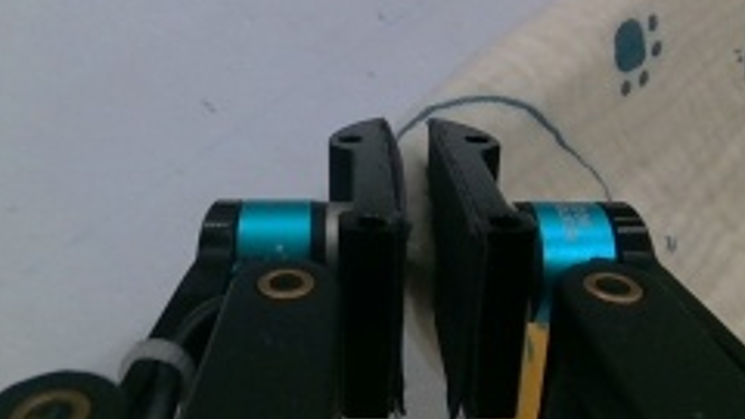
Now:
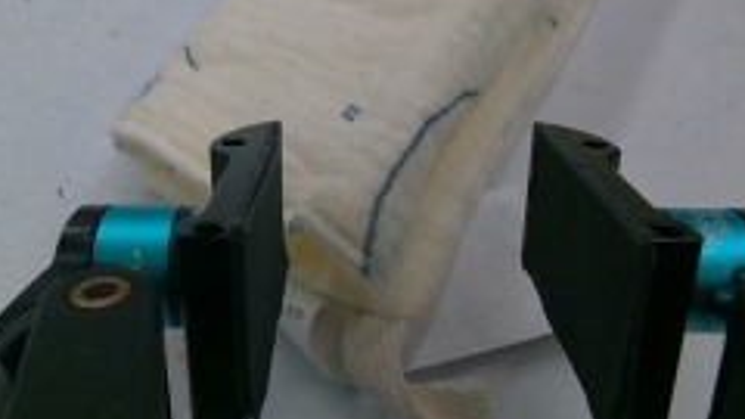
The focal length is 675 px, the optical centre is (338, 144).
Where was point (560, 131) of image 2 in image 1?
on the gripper
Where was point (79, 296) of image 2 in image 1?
on the gripper
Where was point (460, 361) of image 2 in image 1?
out of view
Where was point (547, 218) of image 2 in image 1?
on the gripper
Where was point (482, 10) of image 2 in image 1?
out of view
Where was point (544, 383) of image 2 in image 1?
out of view
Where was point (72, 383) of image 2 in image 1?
on the gripper
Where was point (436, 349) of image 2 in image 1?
out of view
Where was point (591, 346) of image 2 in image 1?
on the gripper
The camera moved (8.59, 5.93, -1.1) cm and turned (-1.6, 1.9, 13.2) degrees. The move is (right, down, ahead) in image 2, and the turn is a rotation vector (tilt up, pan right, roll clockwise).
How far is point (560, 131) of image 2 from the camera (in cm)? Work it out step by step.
Same point in image 1: it moves with the camera, so can't triangulate
Estimated depth: about 9.6 cm
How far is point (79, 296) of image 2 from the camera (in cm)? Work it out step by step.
Same point in image 1: it moves with the camera, so can't triangulate
Estimated depth: about 6.8 cm
